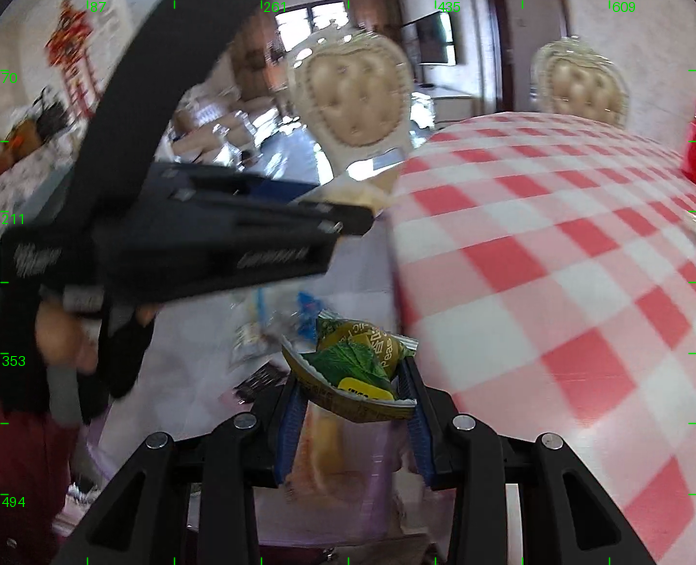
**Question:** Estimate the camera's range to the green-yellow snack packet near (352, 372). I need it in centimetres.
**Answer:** 10.2 centimetres

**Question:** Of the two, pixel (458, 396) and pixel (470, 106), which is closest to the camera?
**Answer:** pixel (458, 396)

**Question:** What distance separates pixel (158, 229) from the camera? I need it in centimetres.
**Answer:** 7.1 centimetres

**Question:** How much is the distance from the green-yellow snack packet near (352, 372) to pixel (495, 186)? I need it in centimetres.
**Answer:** 30.7 centimetres

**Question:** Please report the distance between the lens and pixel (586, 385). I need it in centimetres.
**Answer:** 12.7 centimetres

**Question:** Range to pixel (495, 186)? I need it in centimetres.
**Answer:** 31.0 centimetres

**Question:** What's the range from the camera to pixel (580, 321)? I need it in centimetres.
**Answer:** 15.9 centimetres

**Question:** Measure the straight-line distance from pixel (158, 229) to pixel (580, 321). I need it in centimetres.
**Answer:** 23.4 centimetres

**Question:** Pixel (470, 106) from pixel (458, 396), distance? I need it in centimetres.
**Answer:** 331.7 centimetres

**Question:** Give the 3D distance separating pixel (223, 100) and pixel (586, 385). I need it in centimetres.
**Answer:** 492.1 centimetres

